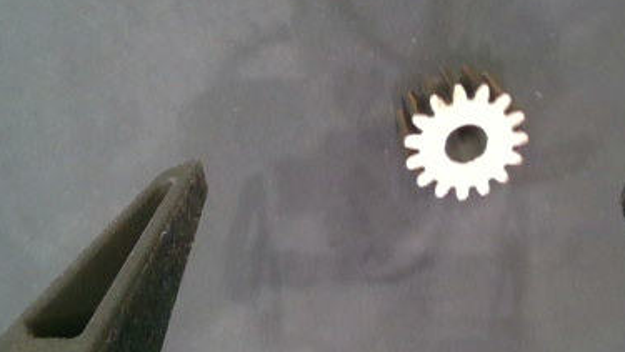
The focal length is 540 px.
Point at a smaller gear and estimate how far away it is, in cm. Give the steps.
Pixel: (460, 134)
Opposite edges: (406, 146), (524, 119)
Apparent span = √((524 − 406)² + (146 − 119)²) = 121 px
True span ≈ 4.0 cm
Depth = focal length × true span / apparent span = 540 × 4.0 / 121 = 17.9 cm
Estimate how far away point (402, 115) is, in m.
0.20
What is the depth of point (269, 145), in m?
0.20
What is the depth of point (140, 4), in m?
0.17
